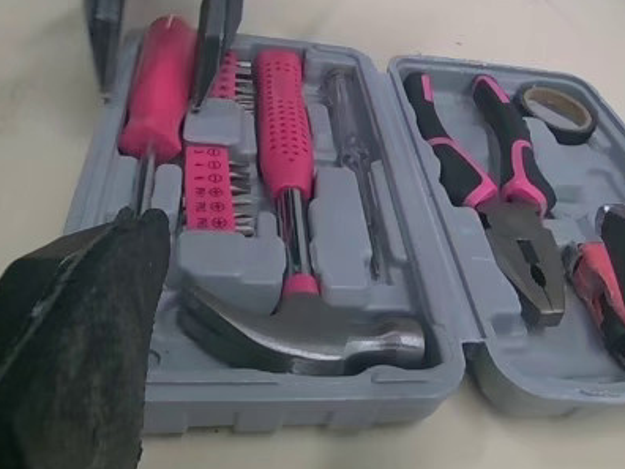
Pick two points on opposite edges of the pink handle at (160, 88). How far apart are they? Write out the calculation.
True span ≈ 2.2 cm
Edge pixels: (134, 82), (188, 95)
Span in the image = √((188 - 134)² + (95 - 82)²) = 56 px
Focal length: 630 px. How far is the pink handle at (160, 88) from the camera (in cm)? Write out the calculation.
Depth = focal length · true span / span in the image = 630 · 2.2 / 56 = 24.8 cm
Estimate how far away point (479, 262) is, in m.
0.22
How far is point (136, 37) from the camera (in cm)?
28.5
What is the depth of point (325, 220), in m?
0.22
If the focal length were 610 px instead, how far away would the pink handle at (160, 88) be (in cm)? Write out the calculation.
Depth = focal length · true span / span in the image = 610 · 2.2 / 56 = 24.0 cm
